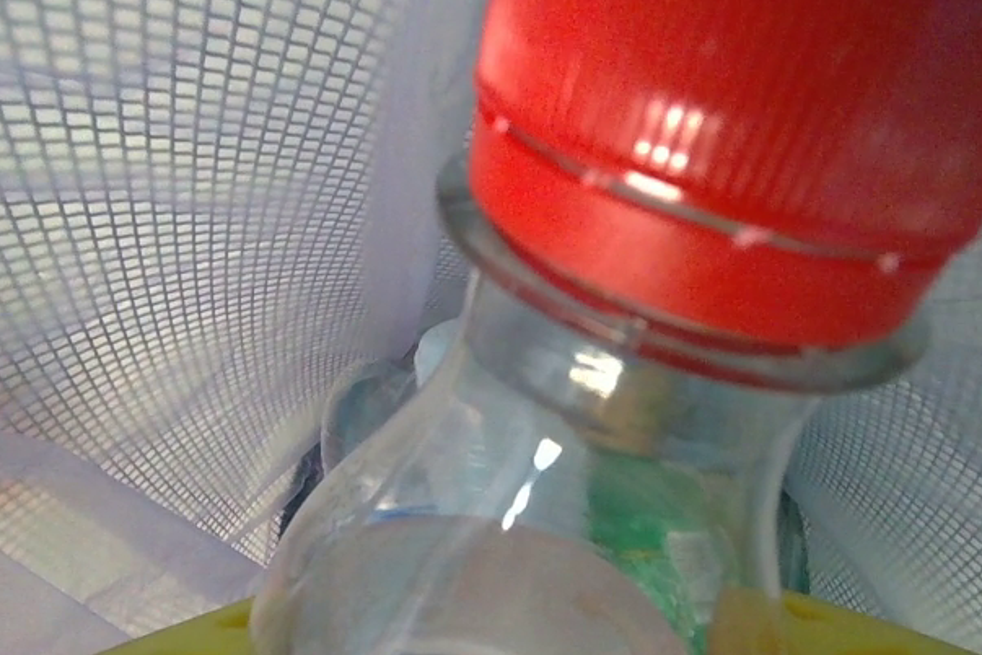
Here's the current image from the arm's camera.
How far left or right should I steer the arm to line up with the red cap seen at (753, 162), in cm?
Roughly 1.8 centimeters right for the red cap seen at (753, 162).
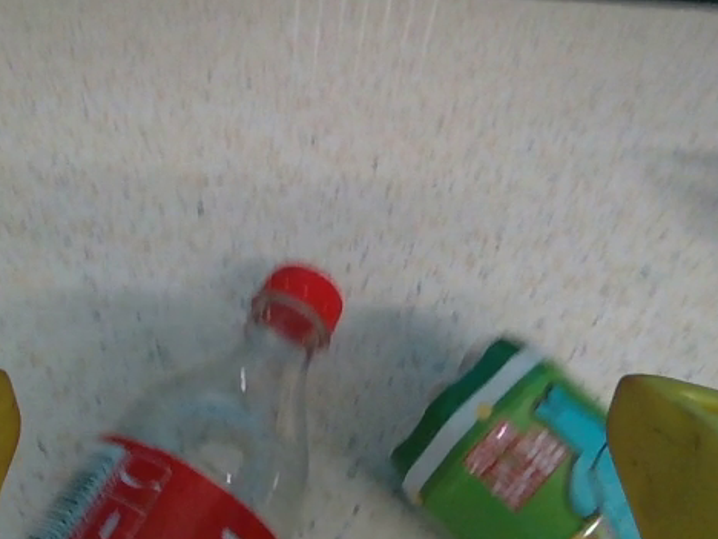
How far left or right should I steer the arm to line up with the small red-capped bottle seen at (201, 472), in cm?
Roughly 2.7 centimeters left for the small red-capped bottle seen at (201, 472).
